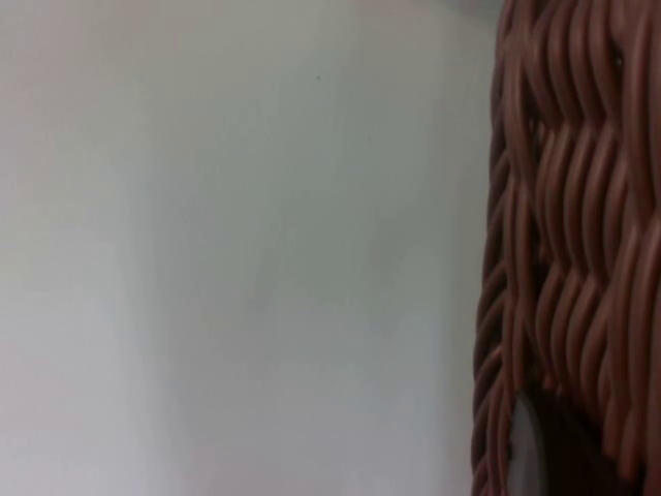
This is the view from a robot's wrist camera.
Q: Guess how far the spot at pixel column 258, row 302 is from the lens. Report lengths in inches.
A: 9 inches.
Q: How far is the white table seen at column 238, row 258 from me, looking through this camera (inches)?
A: 9 inches.
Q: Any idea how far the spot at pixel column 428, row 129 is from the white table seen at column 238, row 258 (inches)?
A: 4 inches.
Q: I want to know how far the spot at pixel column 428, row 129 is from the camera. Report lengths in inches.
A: 10 inches.
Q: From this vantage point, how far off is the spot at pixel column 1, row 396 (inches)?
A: 8 inches.
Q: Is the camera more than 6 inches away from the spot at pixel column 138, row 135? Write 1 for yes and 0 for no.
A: 1
